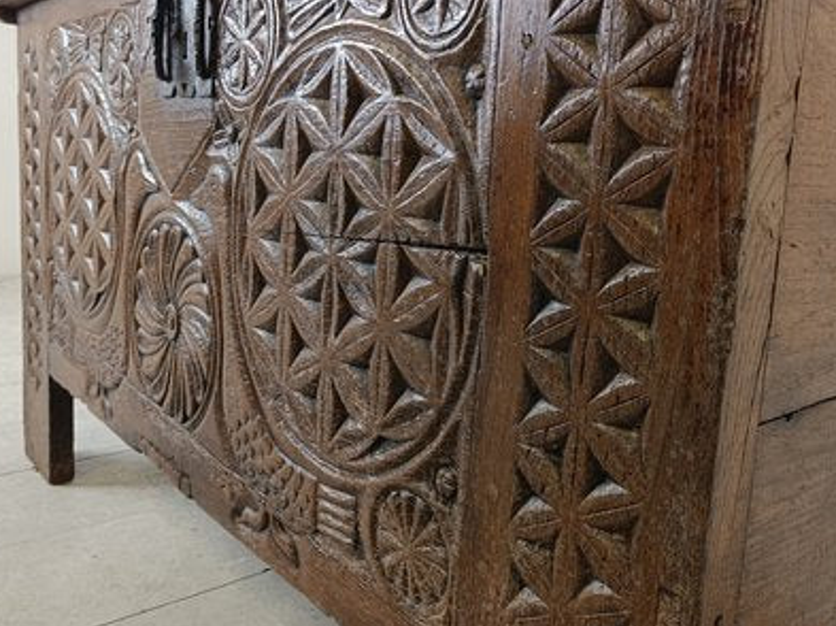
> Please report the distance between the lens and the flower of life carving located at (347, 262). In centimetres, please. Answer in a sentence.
The depth of the flower of life carving located at (347, 262) is 82.7 cm.
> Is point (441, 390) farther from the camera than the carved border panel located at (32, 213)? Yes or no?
No
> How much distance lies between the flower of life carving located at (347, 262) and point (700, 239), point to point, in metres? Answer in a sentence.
The distance from the flower of life carving located at (347, 262) to point (700, 239) is 0.311 m.
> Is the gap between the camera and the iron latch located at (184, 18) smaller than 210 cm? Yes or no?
Yes
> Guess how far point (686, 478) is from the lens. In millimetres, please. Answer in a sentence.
Looking through the camera, point (686, 478) is about 629 mm away.
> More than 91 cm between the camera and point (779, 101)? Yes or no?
No
